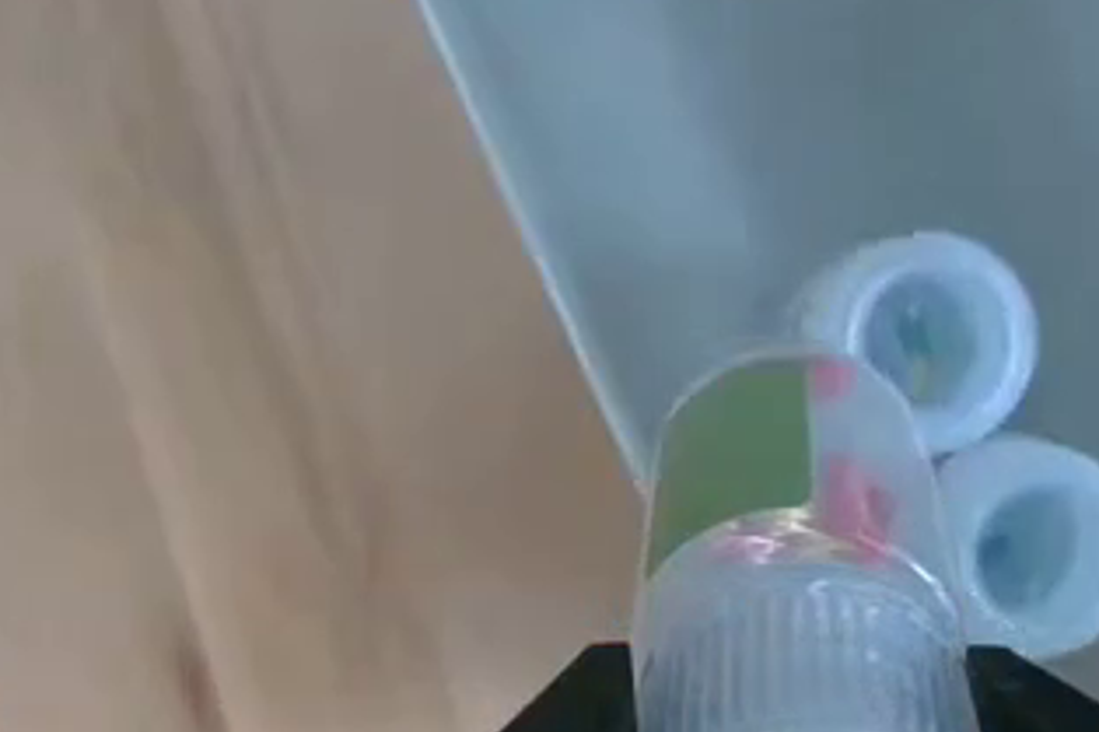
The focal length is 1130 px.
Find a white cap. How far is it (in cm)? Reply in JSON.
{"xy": [918, 302], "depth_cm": 16.5}
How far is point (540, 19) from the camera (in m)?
0.211
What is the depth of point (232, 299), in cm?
21.4
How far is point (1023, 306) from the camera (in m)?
0.162
